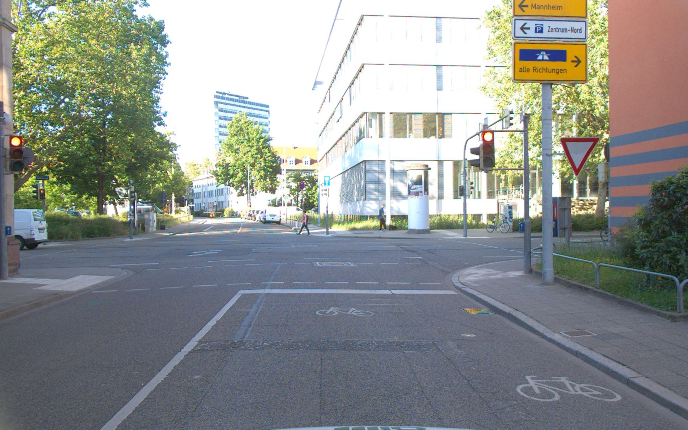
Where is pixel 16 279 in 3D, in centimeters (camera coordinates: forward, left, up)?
(1383, 797, -155)

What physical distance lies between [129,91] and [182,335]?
2884cm

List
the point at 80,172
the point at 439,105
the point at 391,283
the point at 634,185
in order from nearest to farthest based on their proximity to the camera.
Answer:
the point at 391,283 < the point at 634,185 < the point at 80,172 < the point at 439,105

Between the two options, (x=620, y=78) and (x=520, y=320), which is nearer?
(x=520, y=320)

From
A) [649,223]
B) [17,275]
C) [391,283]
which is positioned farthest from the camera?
[17,275]

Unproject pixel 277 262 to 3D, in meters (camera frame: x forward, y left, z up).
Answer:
(17.16, 2.13, -1.43)

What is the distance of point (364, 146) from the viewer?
47.0 m

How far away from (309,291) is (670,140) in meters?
10.2

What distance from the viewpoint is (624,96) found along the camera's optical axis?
16.7m

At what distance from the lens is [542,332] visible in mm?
7753

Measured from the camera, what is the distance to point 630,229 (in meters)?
11.9

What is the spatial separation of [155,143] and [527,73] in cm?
3594

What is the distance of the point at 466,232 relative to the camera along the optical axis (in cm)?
3368

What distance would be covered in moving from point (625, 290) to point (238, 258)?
12343 millimetres

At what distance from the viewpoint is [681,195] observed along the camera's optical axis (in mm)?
8697

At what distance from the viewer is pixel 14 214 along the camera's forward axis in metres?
14.5

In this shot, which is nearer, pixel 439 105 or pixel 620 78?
pixel 620 78

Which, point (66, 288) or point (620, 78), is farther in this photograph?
point (620, 78)

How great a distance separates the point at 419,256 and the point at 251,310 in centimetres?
1074

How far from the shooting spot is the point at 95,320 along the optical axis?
8.89 m

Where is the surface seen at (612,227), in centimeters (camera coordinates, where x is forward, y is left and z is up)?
(1185, -539, -31)

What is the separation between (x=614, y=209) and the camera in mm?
17249

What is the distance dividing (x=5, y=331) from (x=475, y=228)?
3357 cm
